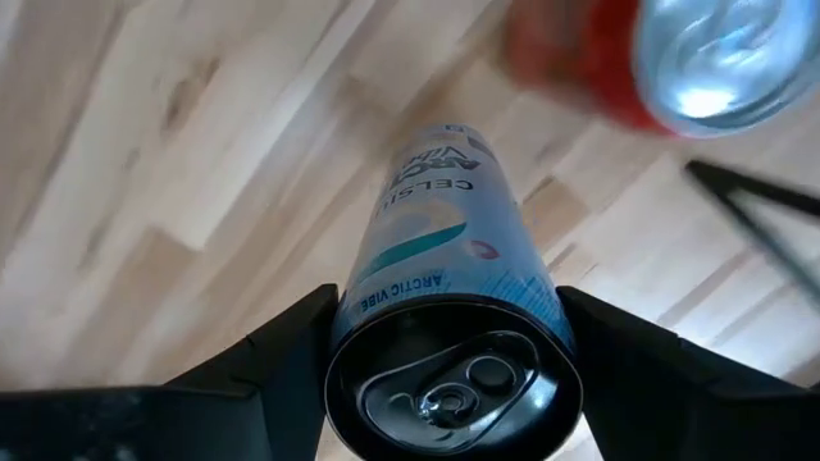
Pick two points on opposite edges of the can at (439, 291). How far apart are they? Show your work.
Real size ≈ 4.6 cm
Edge pixels: (345, 291), (554, 291)
Apparent size = 554 - 345 = 209 px
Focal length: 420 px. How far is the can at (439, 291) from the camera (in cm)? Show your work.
Depth = focal length × real size / apparent size = 420 × 4.6 / 209 = 9.2 cm
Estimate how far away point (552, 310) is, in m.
0.085
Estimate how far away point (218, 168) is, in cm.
23.6
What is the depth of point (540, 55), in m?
0.219
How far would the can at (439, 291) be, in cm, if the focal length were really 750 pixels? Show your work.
Depth = focal length × real size / apparent size = 750 × 4.6 / 209 = 16.5 cm
